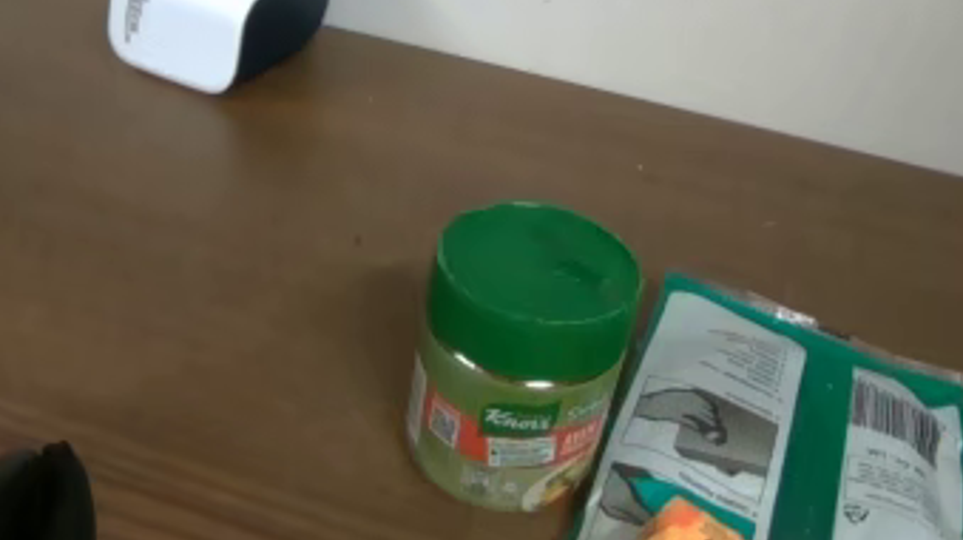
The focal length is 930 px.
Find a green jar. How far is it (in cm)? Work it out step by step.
Position in the image: (538, 277)
Endpoints: (481, 505), (555, 210)
Span in pixels = √((555 − 481)² + (505 − 210)²) = 304 px
True span ≈ 9.8 cm
Depth = focal length × true span ÷ span in pixels = 930 × 9.8 ÷ 304 = 30.0 cm
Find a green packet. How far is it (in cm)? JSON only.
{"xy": [791, 427], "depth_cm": 33.9}
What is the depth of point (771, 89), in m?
0.608
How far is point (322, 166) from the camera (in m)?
0.477
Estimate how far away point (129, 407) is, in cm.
31.6
